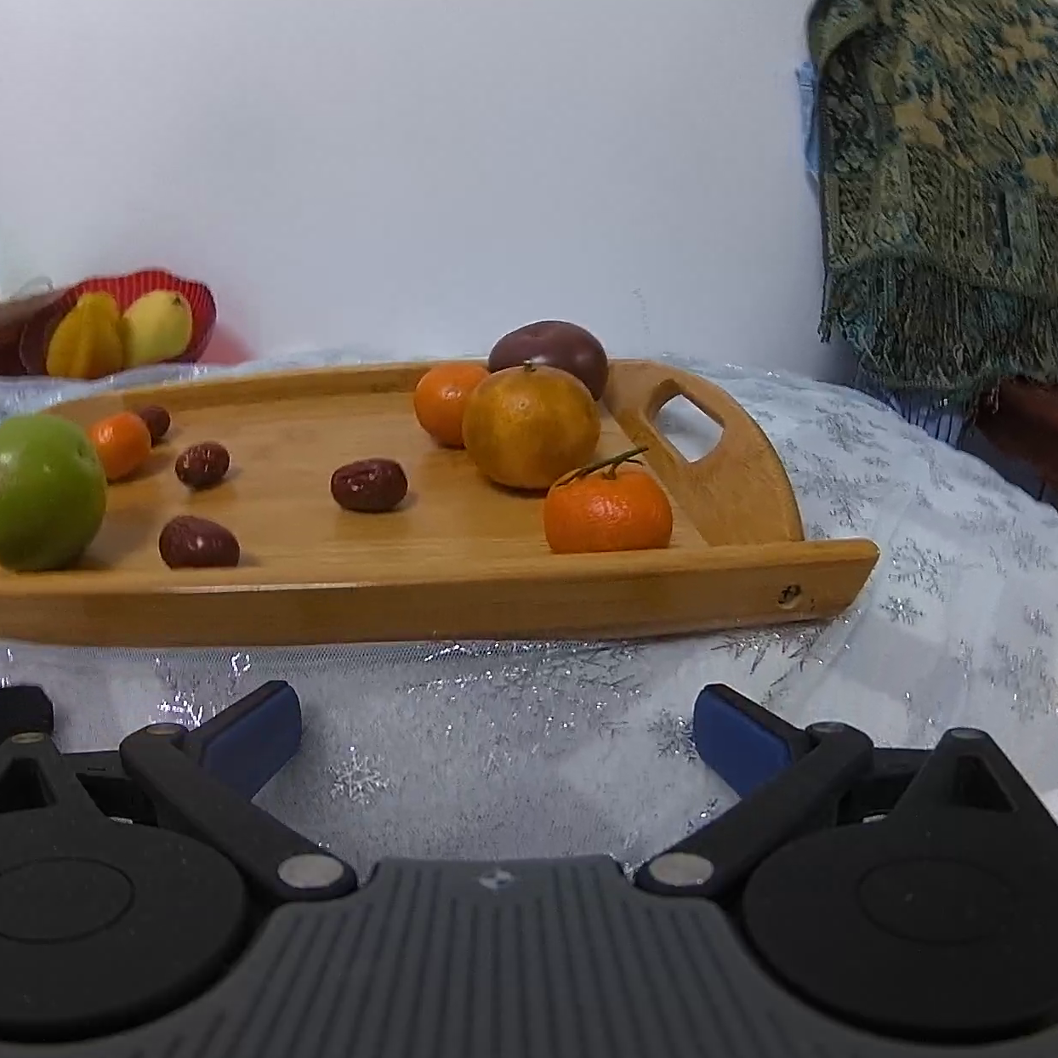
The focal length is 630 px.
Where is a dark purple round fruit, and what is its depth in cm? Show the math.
Position in the image: (560, 345)
Edge pixels: (501, 338), (608, 368)
Apparent size = sqrt((608 - 501)**2 + (368 - 338)**2) = 111 px
Physical size ~ 5.8 cm
Depth = focal length * physical size / apparent size = 630 * 5.8 / 111 = 32.9 cm
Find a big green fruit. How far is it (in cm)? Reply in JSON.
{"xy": [36, 475], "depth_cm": 16.4}
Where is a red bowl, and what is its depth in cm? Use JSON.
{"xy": [36, 361], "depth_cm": 47.5}
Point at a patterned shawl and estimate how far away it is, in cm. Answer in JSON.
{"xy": [981, 253], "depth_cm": 51.2}
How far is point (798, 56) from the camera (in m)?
0.524
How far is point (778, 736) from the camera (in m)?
0.093
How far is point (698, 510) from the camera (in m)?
0.221
